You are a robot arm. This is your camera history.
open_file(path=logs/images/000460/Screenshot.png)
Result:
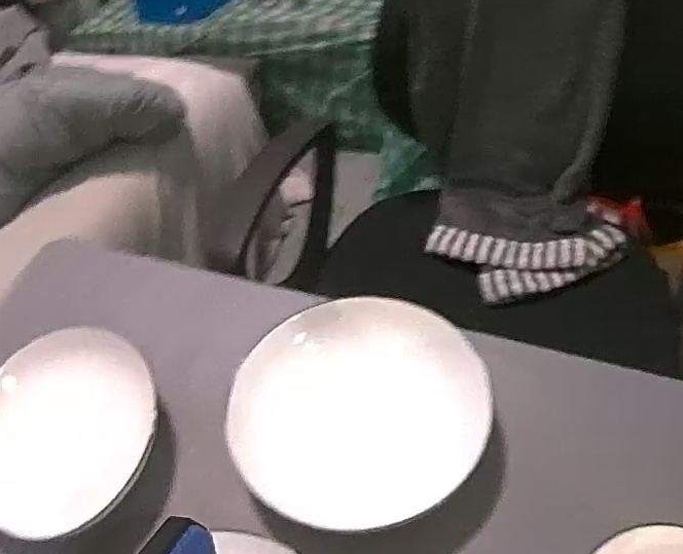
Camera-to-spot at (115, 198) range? 41.6 inches
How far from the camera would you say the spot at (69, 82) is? 39.5 inches
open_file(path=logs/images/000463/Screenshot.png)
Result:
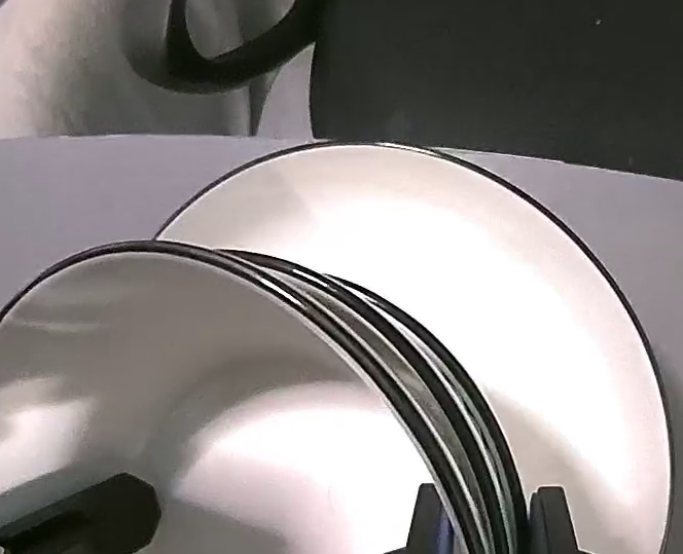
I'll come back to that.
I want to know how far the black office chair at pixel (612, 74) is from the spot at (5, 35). 29.5 inches
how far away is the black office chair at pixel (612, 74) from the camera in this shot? 15.9 inches
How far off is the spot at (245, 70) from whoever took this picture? 17.9 inches
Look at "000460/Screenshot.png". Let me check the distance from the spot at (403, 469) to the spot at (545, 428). 4.1 inches
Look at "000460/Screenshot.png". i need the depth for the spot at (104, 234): 40.5 inches
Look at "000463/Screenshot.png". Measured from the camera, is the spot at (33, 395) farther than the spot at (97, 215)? no
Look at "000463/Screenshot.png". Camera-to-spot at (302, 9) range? 19.7 inches
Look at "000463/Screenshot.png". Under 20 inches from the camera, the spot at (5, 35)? no
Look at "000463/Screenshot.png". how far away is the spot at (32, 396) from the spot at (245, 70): 14.7 inches
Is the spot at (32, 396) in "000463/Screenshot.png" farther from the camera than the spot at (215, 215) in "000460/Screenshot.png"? no
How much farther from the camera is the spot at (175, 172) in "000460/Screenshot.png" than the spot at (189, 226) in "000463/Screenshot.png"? 37.5 inches
